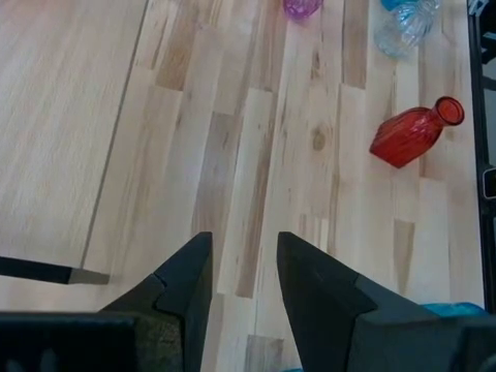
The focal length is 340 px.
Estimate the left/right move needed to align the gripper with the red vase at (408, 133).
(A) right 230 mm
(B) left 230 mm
A
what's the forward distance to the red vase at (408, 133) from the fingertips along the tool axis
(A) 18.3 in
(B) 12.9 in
B
